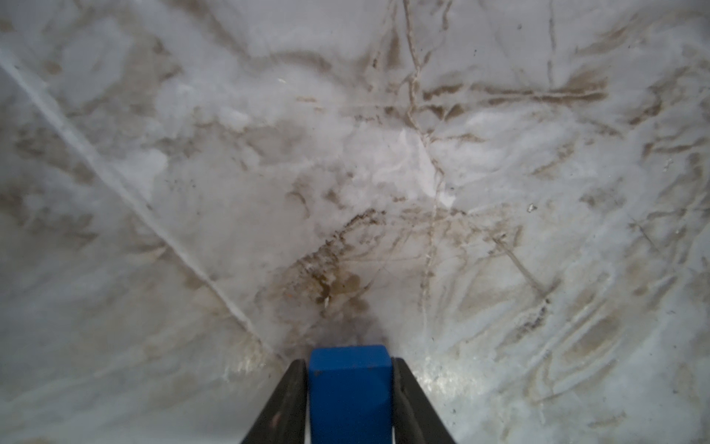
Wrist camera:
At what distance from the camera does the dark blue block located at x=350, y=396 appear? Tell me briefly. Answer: It's 3.4 inches away.
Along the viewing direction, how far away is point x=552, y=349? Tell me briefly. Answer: 4.3 inches.
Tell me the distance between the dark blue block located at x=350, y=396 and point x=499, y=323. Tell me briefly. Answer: Close to 2.7 inches.
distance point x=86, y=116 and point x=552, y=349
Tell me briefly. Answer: The distance is about 8.1 inches.
